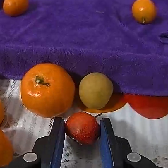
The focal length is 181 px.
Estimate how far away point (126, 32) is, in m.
0.188
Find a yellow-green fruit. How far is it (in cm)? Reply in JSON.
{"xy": [96, 91], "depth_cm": 13.2}
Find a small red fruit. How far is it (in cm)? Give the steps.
Position in the image: (82, 128)
Edge pixels: (75, 141), (89, 114)
Apparent span = √((89 − 75)² + (141 − 114)²) = 30 px
True span ≈ 1.9 cm
Distance = focal length × true span / apparent span = 181 × 1.9 / 30 = 11.5 cm
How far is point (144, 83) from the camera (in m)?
0.138
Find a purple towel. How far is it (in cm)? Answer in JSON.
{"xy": [78, 42], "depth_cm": 19.9}
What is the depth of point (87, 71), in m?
0.143
